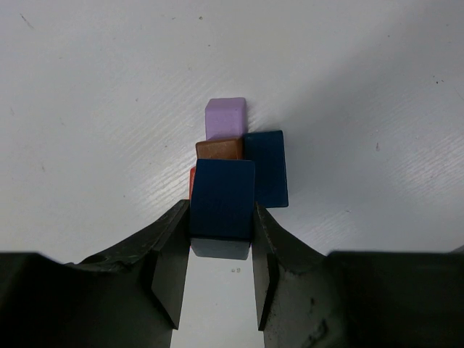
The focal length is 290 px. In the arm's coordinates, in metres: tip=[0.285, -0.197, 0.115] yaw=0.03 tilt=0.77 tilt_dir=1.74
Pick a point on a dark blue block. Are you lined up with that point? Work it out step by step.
Dark blue block: pixel (222, 195)
Spot straight below the gripper: (220, 208)
Gap right in the picture ≈ 0.003 m
Gap up in the picture ≈ 0.010 m
Picture right, in the arm's axes = (cos(yaw), sin(yaw)) = (cos(0.03), sin(0.03)) = (1.000, 0.030)
Picture up, in the arm's axes = (-sin(yaw), cos(yaw)) = (-0.030, 1.000)
Move = gap right × picture right + gap up × picture up = 0.003 × (1.000, 0.030) + 0.010 × (-0.030, 1.000) = (0.003, 0.010) m
Target = tip + move = (0.285, -0.197) + (0.003, 0.010) = (0.288, -0.187) m
Length of the move = √(0.003² + 0.010²) = 0.010 m
Lined up (within 0.02 m)? 0.010 < 0.02, so yes
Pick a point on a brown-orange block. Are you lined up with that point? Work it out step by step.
Brown-orange block: pixel (221, 148)
Spot straight below the gripper: (220, 208)
Gap right in the picture ≈ -0.008 m
Gap up in the picture ≈ 0.029 m
Picture right, in the arm's axes = (cos(yaw), sin(yaw)) = (cos(0.03), sin(0.03)) = (1.000, 0.030)
Picture up, in the arm's axes = (-sin(yaw), cos(yaw)) = (-0.030, 1.000)
Move = gap right × picture right + gap up × picture up = -0.008 × (1.000, 0.030) + 0.029 × (-0.030, 1.000) = (-0.009, 0.029) m
Target = tip + move = (0.285, -0.197) + (-0.009, 0.029) = (0.276, -0.168) m
Length of the move = √((-0.009)² + 0.029²) = 0.030 m
Lined up (within 0.02 m)? 0.030 ≥ 0.02, so no
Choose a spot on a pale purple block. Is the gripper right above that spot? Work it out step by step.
Pale purple block: pixel (225, 112)
Spot straight below the gripper: (220, 208)
Gap right in the picture ≈ -0.010 m
Gap up in the picture ≈ 0.056 m
Picture right, in the arm's axes = (cos(yaw), sin(yaw)) = (cos(0.03), sin(0.03)) = (1.000, 0.030)
Picture up, in the arm's axes = (-sin(yaw), cos(yaw)) = (-0.030, 1.000)
Move = gap right × picture right + gap up × picture up = -0.010 × (1.000, 0.030) + 0.056 × (-0.030, 1.000) = (-0.012, 0.056) m
Target = tip + move = (0.285, -0.197) + (-0.012, 0.056) = (0.273, -0.141) m
Length of the move = √((-0.012)² + 0.056²) = 0.057 m
Lined up (within 0.02 m)? 0.057 ≥ 0.02, so no
